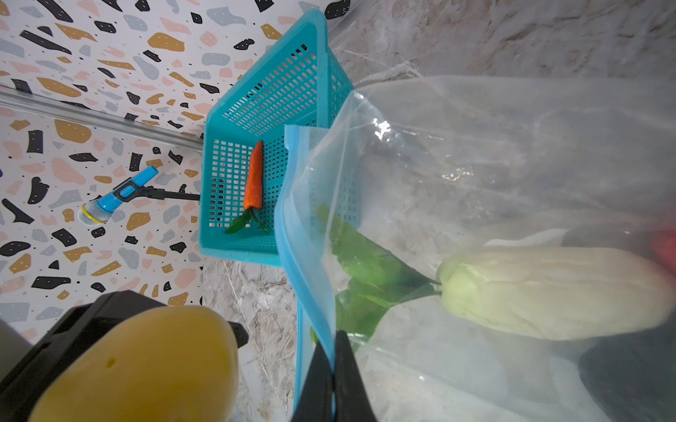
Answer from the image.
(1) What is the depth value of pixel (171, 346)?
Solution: ~93 mm
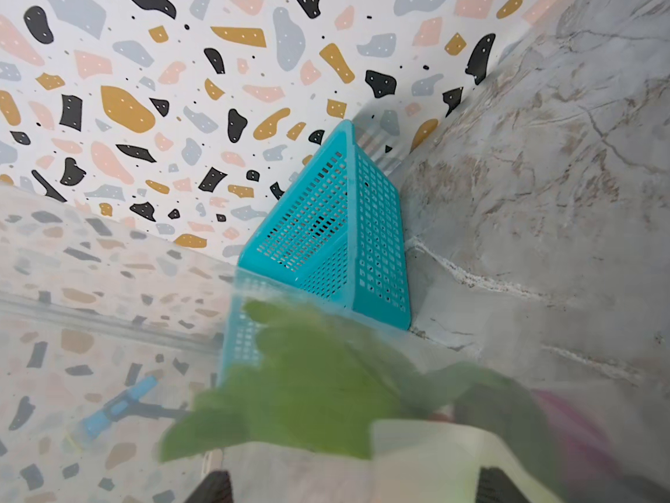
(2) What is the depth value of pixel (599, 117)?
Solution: ~303 mm
